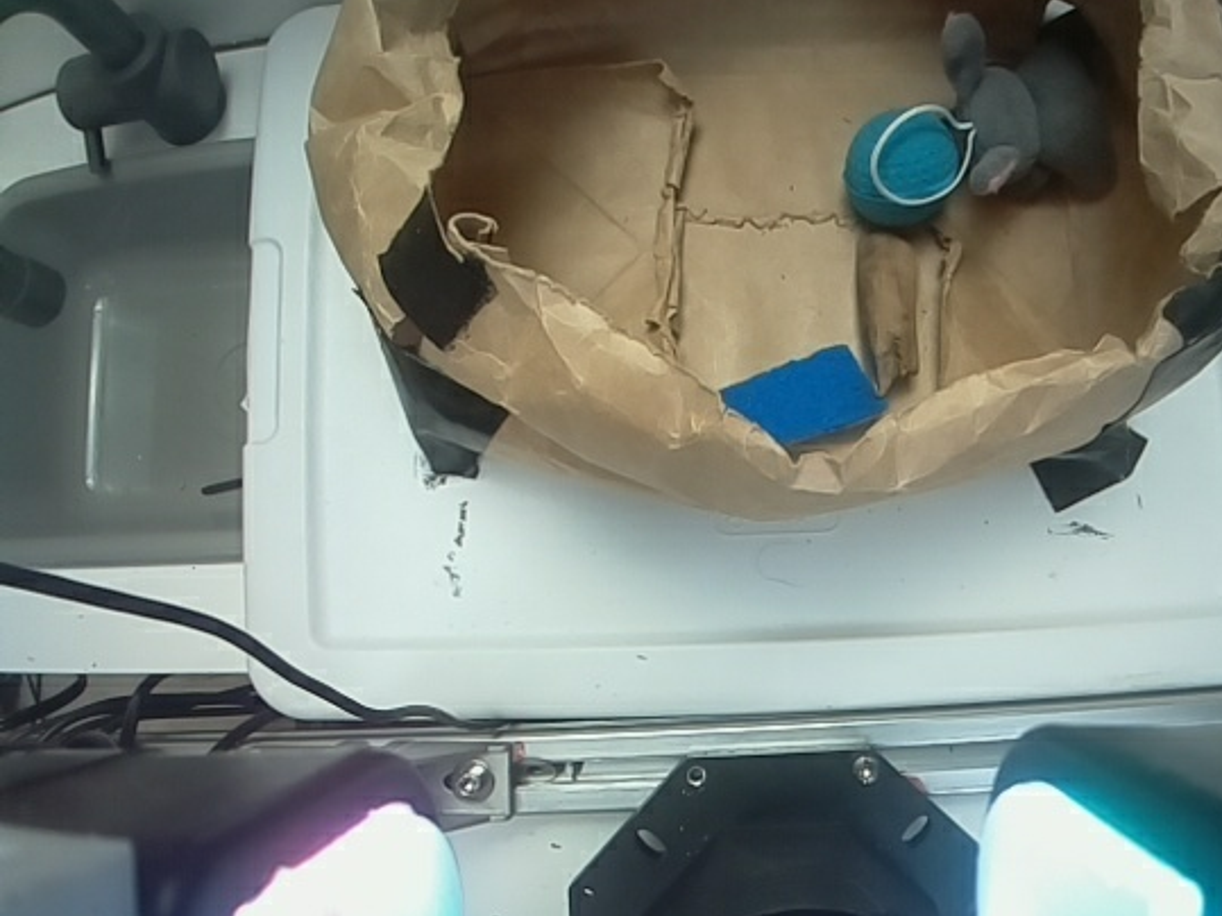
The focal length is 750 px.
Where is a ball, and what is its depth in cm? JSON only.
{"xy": [903, 159], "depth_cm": 25.0}
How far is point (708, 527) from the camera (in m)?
0.284
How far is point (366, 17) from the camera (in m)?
0.181
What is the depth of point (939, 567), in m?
0.281
